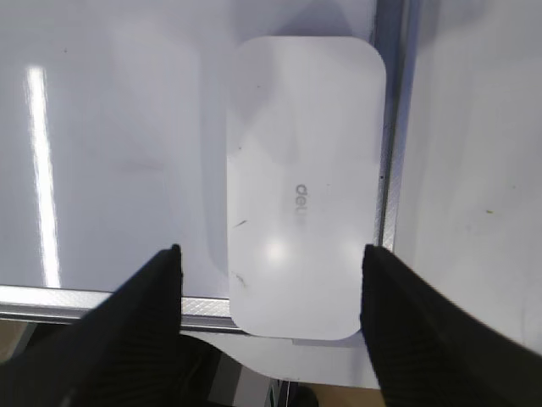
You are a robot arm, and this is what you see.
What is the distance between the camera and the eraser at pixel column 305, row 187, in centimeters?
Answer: 16.5 cm.
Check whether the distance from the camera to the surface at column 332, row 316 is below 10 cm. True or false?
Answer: False.
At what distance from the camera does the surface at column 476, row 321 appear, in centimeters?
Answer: 8.2 cm.
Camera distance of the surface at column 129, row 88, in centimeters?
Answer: 19.2 cm.
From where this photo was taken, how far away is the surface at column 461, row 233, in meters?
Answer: 0.211 m.
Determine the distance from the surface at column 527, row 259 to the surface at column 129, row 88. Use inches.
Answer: 8.4 in.
